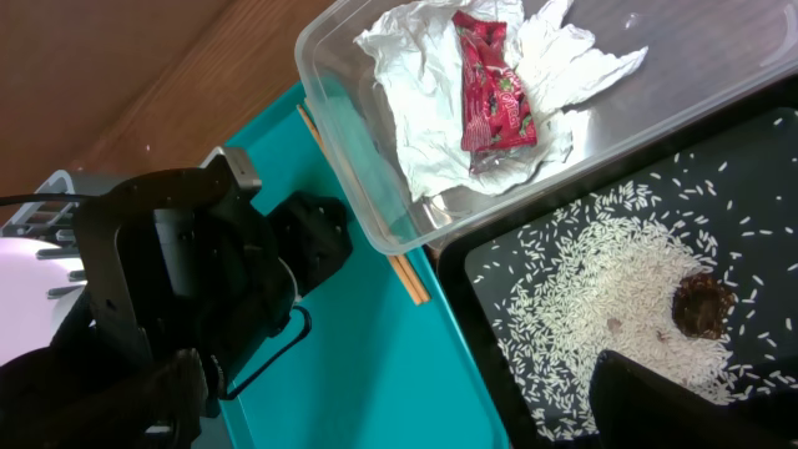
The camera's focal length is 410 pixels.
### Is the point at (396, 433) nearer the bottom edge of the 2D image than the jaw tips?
yes

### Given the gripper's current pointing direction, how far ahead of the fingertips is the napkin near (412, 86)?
29.8 centimeters

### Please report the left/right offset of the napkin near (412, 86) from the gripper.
1.2 centimeters right

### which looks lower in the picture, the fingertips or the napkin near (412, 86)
the fingertips

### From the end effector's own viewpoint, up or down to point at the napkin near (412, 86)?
up

